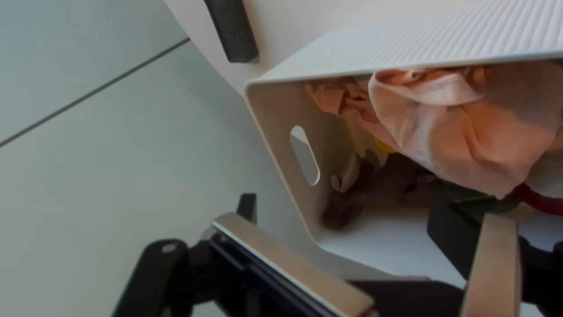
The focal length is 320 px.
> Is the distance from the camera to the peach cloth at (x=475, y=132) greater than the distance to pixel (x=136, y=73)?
No.
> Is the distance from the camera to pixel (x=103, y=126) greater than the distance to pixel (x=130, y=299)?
Yes.
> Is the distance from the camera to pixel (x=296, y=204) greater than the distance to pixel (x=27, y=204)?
No.
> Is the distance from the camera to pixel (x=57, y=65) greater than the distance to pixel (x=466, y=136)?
Yes.
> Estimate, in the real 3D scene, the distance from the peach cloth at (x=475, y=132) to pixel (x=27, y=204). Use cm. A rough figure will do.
It comes to 74 centimetres.
